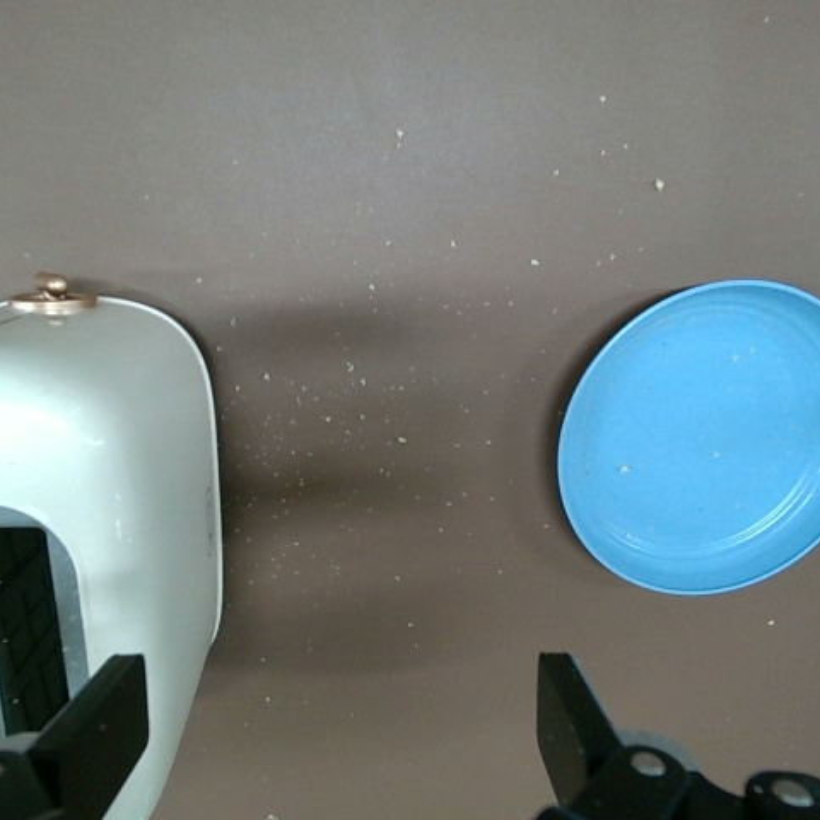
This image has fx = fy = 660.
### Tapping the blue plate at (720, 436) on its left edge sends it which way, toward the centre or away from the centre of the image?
away from the centre

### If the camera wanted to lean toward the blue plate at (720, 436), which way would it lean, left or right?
right

